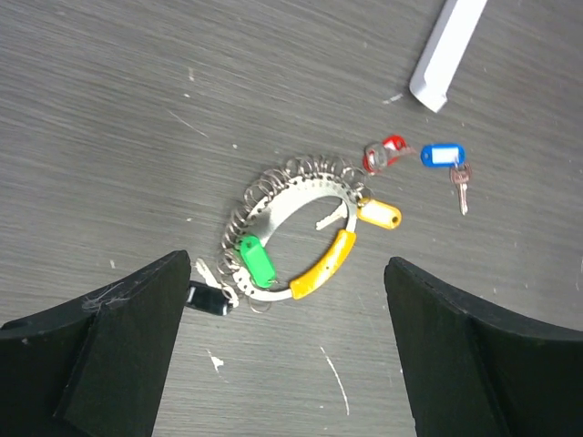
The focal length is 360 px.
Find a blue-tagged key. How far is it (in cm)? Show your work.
Location: (435, 155)
Edges: (442, 143), (443, 166)
Apparent size = sqrt((443 - 442)^2 + (166 - 143)^2) = 23 px
True size ≈ 2.3 cm
Distance from the camera = focal length * true size / apparent size = 360 * 2.3 / 23 = 36.0 cm
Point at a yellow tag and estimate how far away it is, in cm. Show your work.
Location: (377, 213)
Edges: (376, 224), (383, 203)
Apparent size = sqrt((383 - 376)^2 + (224 - 203)^2) = 22 px
True size ≈ 2.1 cm
Distance from the camera = focal length * true size / apparent size = 360 * 2.1 / 22 = 34.4 cm
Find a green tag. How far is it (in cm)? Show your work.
Location: (253, 254)
Edges: (244, 236), (269, 285)
Apparent size = sqrt((269 - 244)^2 + (285 - 236)^2) = 55 px
True size ≈ 4.9 cm
Distance from the camera = focal length * true size / apparent size = 360 * 4.9 / 55 = 32.1 cm
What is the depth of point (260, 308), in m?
0.32
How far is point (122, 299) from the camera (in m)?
0.09
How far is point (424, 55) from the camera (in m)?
0.33
